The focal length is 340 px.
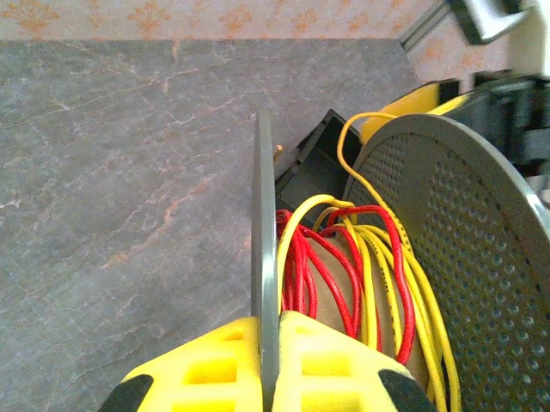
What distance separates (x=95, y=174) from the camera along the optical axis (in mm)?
417

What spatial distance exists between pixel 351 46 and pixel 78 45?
1.719ft

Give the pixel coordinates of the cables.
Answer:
[344, 258]

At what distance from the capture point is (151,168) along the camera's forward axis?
17.69 inches

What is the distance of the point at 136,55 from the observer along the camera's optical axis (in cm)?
49.5

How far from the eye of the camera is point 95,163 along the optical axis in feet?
1.381

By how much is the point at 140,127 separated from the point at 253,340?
0.446m

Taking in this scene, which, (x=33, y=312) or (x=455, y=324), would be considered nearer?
(x=455, y=324)

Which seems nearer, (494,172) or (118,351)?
(494,172)

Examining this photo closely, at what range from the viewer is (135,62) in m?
0.491

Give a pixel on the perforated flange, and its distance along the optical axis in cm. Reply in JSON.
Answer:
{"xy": [455, 241], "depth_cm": 12.5}

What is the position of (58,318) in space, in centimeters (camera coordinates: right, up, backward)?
(-22.4, -11.9, -35.4)

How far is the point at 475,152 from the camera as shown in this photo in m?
0.115

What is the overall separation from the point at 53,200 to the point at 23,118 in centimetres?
11.0

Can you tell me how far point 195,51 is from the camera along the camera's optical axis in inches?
21.35

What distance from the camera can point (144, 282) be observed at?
15.77 inches

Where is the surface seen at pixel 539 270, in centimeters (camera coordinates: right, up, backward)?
(7.4, -1.8, -9.2)

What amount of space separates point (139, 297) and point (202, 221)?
12.3 centimetres

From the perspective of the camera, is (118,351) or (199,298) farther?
(199,298)
